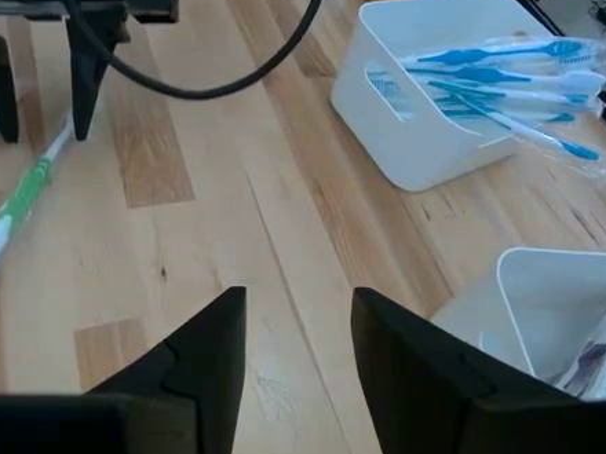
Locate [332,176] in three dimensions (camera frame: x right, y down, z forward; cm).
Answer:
(2.2, -4.0, 36.0)

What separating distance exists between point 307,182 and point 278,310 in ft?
0.36

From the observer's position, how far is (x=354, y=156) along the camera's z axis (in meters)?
0.38

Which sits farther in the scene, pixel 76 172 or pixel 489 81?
pixel 489 81

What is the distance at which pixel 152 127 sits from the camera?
32.5 cm

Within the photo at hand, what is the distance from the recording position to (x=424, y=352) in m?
0.07

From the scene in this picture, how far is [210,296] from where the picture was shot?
0.897 ft

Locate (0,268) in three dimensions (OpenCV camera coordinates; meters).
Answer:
(-0.172, 0.024, 0.237)

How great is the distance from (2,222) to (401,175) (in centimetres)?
28.5

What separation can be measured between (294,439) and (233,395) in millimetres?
187

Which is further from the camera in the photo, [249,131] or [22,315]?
[249,131]

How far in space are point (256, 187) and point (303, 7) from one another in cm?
24.9

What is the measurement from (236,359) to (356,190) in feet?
0.94

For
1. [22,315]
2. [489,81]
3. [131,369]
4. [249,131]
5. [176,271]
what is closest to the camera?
[131,369]

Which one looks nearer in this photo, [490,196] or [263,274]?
[263,274]

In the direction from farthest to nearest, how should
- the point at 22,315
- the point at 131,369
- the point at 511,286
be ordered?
the point at 511,286 > the point at 22,315 > the point at 131,369

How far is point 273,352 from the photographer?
0.883 feet

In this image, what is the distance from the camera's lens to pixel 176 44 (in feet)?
1.25

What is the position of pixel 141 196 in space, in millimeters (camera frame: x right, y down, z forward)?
(-109, -21, 292)

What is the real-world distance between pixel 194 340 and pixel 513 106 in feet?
1.24

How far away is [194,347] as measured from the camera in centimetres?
7.1

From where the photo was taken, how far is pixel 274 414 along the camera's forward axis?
0.25 m

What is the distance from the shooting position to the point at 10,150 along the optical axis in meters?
0.28
